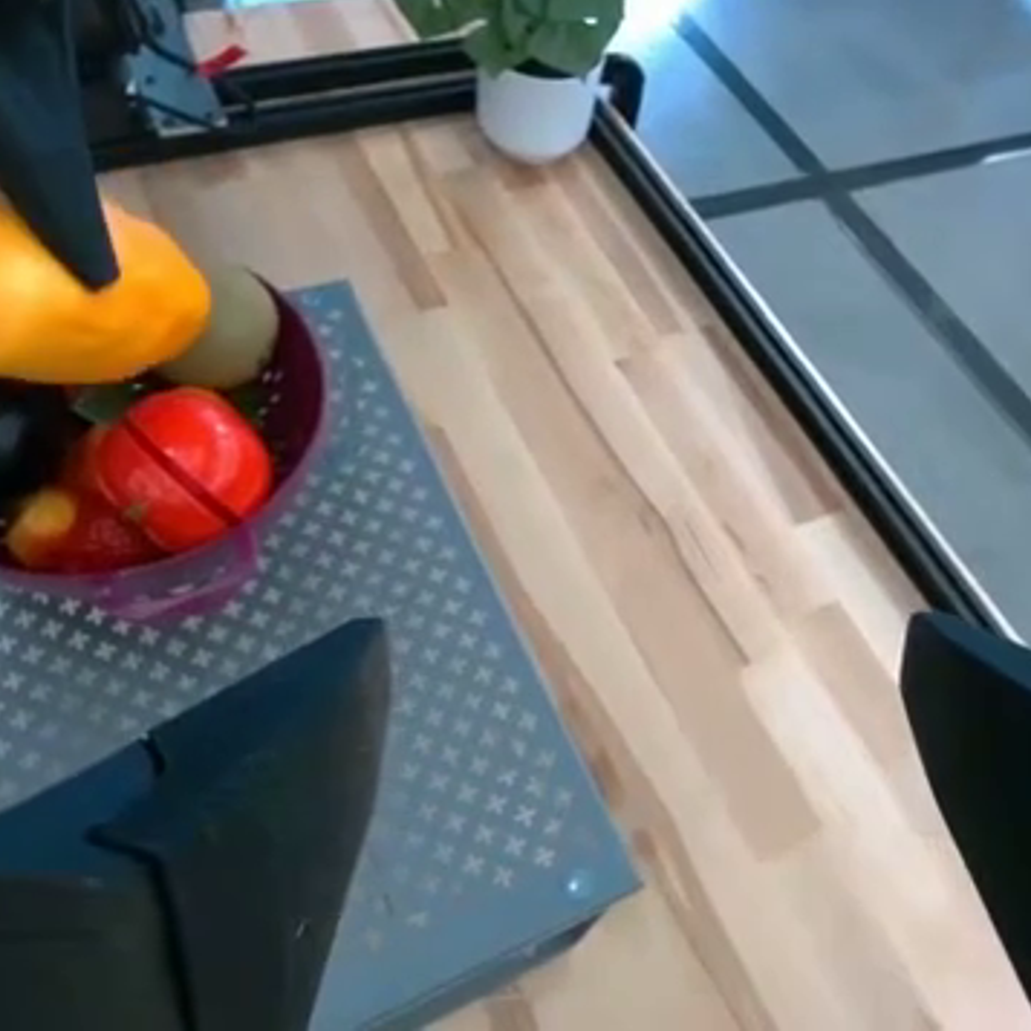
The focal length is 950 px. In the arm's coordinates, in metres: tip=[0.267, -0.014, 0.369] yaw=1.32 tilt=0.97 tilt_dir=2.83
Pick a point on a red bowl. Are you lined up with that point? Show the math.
Red bowl: pixel (304, 405)
Where the gripper would land if lowered vertically: (525, 1025)
Offset right in the picture ~ -0.100 m
Offset up in the picture ~ 0.186 m
Picture right, in the arm's axes = (cos(yaw), sin(yaw)) = (cos(1.32), sin(1.32)) = (0.248, 0.969)
Picture up, in the arm's axes = (-sin(yaw), cos(yaw)) = (-0.969, 0.248)
Move = offset right * picture right + offset up * picture up = -0.100 * (0.248, 0.969) + 0.186 * (-0.969, 0.248) = (-0.205, -0.051) m
New position = tip + move = (0.267, -0.014) + (-0.205, -0.051) = (0.062, -0.065) m
Distance to move = sqrt((-0.205)**2 + (-0.051)**2) = 0.211 m
Lined up (within 0.02 m)? 0.211 >= 0.02, so no
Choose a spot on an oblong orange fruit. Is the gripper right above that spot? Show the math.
Oblong orange fruit: pixel (38, 287)
Where the gripper would land if lowered vertically: (525, 1025)
Offset right in the picture ~ -0.146 m
Offset up in the picture ~ 0.137 m
Picture right, in the arm's axes = (cos(yaw), sin(yaw)) = (cos(1.32), sin(1.32)) = (0.248, 0.969)
Picture up, in the arm's axes = (-sin(yaw), cos(yaw)) = (-0.969, 0.248)
Move = offset right * picture right + offset up * picture up = -0.146 * (0.248, 0.969) + 0.137 * (-0.969, 0.248) = (-0.169, -0.107) m
New position = tip + move = (0.267, -0.014) + (-0.169, -0.107) = (0.098, -0.121) m
Distance to move = sqrt((-0.169)**2 + (-0.107)**2) = 0.200 m
Lined up (within 0.02 m)? 0.200 >= 0.02, so no
